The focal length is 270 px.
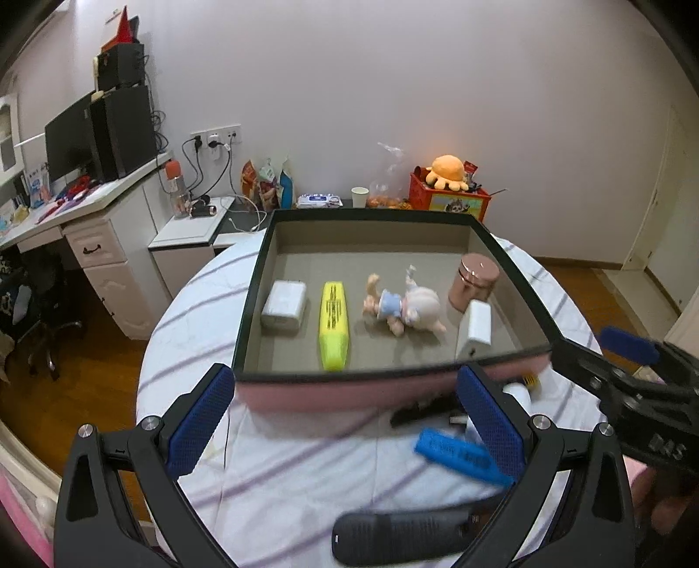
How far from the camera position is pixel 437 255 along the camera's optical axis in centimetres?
36.4

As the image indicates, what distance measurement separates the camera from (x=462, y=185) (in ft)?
3.31

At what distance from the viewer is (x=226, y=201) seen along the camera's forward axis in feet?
3.71

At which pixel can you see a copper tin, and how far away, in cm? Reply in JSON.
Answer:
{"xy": [474, 282], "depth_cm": 25.4}

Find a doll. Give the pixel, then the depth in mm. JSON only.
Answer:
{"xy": [404, 306], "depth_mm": 250}

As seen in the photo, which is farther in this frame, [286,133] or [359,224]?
[286,133]

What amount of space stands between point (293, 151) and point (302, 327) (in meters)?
1.05

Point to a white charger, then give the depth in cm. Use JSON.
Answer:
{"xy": [284, 304], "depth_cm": 25.6}

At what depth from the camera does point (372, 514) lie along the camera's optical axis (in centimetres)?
13.2

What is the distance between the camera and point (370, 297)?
10.11 inches

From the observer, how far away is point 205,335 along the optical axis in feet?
0.82

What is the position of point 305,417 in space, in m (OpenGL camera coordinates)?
(-0.030, -0.104, -0.196)

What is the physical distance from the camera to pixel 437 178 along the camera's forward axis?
3.358 ft

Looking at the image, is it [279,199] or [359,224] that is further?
[279,199]

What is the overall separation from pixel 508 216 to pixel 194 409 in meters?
1.70

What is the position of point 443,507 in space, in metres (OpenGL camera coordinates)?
(0.072, -0.158, -0.136)

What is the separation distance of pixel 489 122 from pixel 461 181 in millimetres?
401

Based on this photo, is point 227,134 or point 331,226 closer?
point 331,226

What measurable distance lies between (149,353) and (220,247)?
31.55 inches

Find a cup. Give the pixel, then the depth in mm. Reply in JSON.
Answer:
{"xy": [359, 197], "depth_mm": 1122}

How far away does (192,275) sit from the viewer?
1.00 meters

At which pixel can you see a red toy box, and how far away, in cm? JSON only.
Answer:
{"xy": [450, 197], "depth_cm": 101.4}

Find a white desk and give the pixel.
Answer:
[88,227]
